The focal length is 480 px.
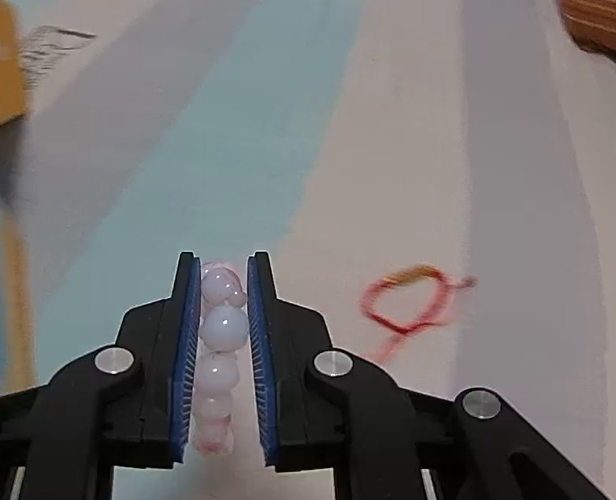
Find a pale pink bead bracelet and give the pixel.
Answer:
(221, 330)

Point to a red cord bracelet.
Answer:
(404, 307)

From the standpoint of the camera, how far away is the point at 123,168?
1.366 ft

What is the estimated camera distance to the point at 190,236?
383 millimetres

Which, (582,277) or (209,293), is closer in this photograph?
(209,293)

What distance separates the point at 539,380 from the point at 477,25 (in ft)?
1.767

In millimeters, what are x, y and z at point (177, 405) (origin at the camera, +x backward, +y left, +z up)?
(-72, 20, -26)

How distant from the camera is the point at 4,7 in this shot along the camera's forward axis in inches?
13.79

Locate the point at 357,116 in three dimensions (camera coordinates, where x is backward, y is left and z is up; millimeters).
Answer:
(-497, -54, 139)

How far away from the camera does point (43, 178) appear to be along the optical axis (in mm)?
395

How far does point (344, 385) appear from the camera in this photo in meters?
0.075

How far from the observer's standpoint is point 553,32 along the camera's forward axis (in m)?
0.671

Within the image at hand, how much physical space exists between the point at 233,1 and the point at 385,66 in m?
0.246

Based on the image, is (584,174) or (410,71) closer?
(584,174)

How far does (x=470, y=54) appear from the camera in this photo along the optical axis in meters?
0.602

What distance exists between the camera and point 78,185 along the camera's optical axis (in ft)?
1.303

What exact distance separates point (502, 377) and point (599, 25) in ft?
2.013

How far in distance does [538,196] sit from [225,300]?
43.1 cm

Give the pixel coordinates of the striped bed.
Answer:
(568, 307)

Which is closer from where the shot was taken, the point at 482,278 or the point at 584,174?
the point at 482,278
